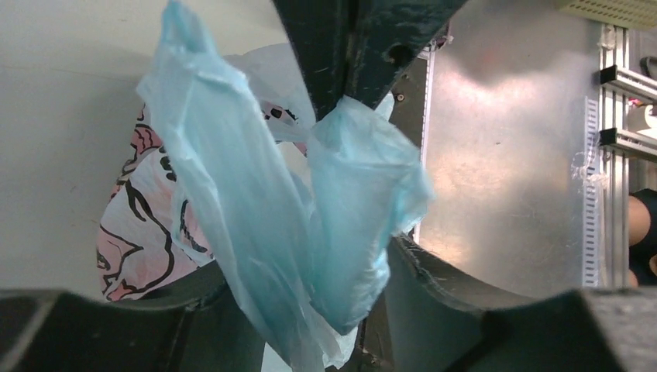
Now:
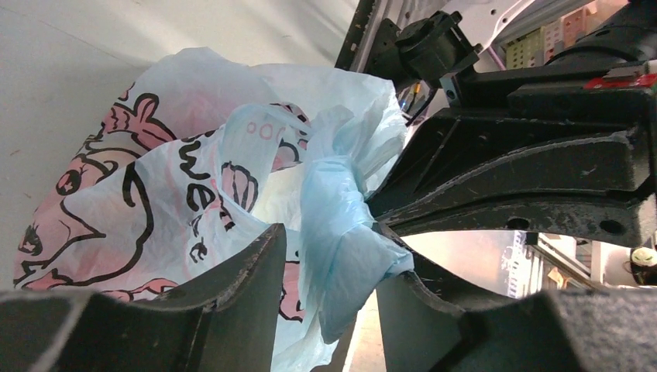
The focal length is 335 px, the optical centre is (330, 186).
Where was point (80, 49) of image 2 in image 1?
[91, 83]
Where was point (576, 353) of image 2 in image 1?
on the gripper
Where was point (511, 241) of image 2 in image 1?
[581, 146]
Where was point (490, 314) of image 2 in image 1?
on the gripper
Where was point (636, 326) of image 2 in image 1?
on the gripper
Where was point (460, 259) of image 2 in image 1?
[522, 176]
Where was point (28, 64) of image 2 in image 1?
[56, 111]
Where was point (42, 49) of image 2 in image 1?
[61, 93]
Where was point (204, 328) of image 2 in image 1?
on the gripper
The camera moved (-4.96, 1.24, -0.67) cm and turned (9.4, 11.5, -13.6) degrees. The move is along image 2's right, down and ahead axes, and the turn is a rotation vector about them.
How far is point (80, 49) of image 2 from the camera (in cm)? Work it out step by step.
Same point in image 1: (91, 83)
Lens distortion: small
Without the rotation = (91, 83) rotated by (-9.4, -11.5, 13.6) degrees = (20, 61)
Shift in x = 20 − 80 = -60 px
Pixels from centre = 20 − 330 = -310 px
Depth = (focal length × move right − pixels from centre × move ahead) / shift = (335 × (-4.96) − (-310) × (-0.67)) / (-60) = (-1661.6 − 207.7) / (-60) = -1869.3 / (-60) = 31.2 cm
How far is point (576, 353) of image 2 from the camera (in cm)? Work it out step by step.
Same point in image 1: it moves with the camera, so can't triangulate
Depth by eye ≈ 3.1 cm
